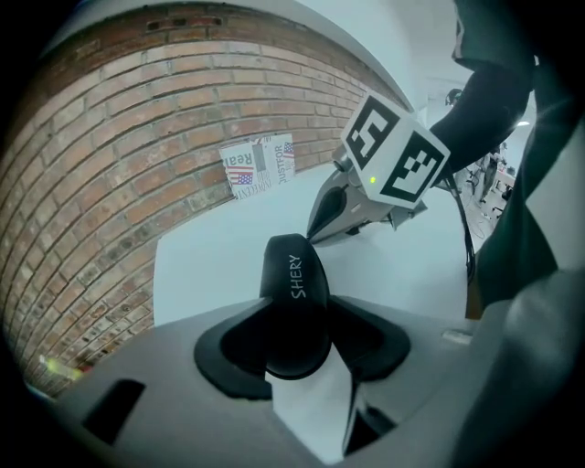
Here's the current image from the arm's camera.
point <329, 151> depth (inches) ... 26.8
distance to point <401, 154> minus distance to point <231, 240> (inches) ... -7.7
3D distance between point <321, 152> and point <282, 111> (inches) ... 11.3
